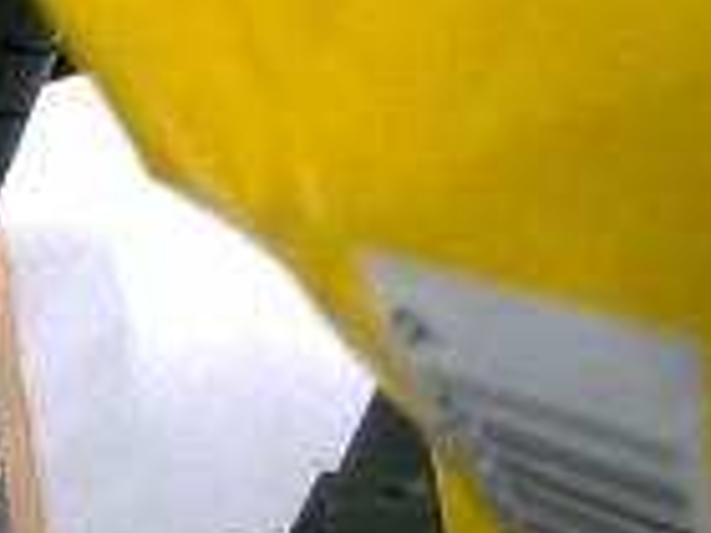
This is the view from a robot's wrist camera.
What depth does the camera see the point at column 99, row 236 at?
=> 30.5 centimetres
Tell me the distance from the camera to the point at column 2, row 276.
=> 30.3 centimetres
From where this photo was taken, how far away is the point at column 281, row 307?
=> 26.7 centimetres
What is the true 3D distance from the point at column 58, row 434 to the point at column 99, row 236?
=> 6.6 centimetres
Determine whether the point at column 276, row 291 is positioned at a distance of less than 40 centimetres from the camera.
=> yes
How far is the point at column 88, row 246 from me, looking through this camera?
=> 30.2 centimetres
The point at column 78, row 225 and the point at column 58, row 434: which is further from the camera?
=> the point at column 78, row 225
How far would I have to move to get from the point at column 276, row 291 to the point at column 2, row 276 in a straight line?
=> 7.6 centimetres
